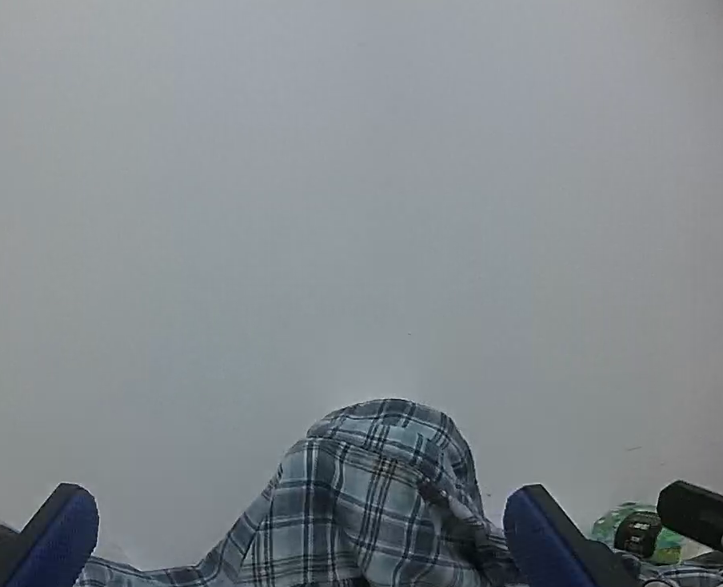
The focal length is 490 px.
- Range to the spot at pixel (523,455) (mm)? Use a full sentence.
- In camera coordinates, the spot at pixel (523,455) has a depth of 576mm.
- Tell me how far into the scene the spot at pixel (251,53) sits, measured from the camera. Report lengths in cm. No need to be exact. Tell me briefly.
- The spot at pixel (251,53) sits 54cm from the camera.
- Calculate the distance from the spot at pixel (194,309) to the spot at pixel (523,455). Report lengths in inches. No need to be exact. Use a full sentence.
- Measured in 3D, the distance from the spot at pixel (194,309) to the spot at pixel (523,455) is 17in.
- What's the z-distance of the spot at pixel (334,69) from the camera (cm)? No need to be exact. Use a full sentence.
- The camera is separated from the spot at pixel (334,69) by 56cm.
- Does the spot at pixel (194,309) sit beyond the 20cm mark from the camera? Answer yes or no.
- yes
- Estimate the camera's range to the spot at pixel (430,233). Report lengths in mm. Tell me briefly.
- The spot at pixel (430,233) sits 572mm from the camera.
